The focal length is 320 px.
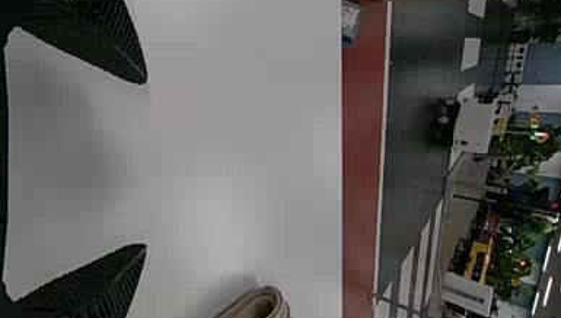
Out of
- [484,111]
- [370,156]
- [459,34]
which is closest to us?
[370,156]

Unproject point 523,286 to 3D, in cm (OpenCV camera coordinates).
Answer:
(747.2, 392.4, 973.5)

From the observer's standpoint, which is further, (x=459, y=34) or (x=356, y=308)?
(x=459, y=34)

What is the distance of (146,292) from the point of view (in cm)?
23.1

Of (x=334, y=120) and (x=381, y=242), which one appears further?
(x=381, y=242)

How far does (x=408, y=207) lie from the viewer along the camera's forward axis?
12.747ft

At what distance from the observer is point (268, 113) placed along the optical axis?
0.313 m

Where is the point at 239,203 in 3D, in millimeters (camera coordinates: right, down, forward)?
(-39, 42, 299)

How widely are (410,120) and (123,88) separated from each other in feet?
11.867

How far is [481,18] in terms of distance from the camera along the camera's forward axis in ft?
20.692

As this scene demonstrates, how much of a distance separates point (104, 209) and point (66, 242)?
0.028 meters

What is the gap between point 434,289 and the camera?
6182 mm

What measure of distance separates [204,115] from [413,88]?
351.0 cm

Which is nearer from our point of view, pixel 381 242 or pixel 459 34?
pixel 381 242

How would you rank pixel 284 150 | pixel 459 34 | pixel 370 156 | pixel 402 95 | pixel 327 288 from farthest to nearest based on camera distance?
pixel 459 34 > pixel 402 95 > pixel 370 156 > pixel 327 288 > pixel 284 150

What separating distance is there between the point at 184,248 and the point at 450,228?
7.392m

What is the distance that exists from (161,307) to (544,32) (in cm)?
1455.7

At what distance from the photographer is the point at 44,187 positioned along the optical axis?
0.169 m

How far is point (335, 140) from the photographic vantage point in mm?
433

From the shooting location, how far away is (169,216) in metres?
0.238

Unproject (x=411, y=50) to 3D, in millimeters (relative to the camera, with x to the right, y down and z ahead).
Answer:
(1304, -1081, 3176)

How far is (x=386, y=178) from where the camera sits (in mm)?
3092

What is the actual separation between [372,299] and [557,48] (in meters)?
12.304
